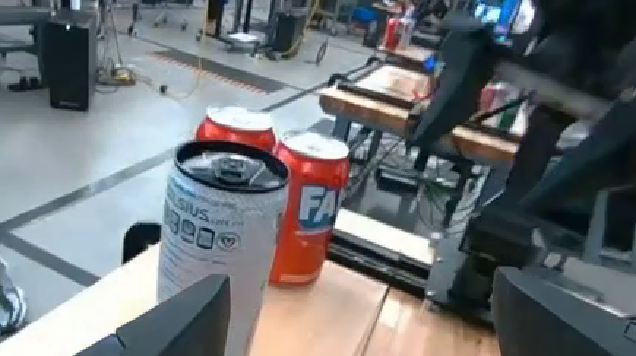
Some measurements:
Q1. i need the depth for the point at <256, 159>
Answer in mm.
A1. The depth is 238 millimeters.

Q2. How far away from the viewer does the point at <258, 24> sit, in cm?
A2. Its depth is about 570.8 centimeters.

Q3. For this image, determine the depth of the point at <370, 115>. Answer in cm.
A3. The depth is 170.8 centimeters.

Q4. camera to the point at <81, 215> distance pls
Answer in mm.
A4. It's roughly 2120 millimeters from the lens.

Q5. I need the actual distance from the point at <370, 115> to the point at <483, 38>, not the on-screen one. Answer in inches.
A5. Straight line: 54.8 inches.

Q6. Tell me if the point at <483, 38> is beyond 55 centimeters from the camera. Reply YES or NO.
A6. NO.

